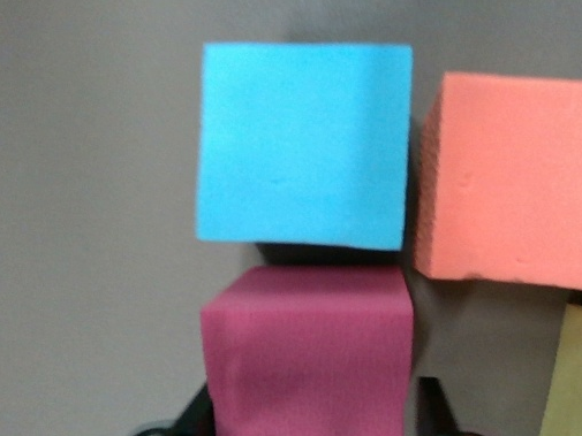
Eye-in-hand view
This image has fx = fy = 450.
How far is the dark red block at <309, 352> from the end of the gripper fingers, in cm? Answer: 5.0 centimeters
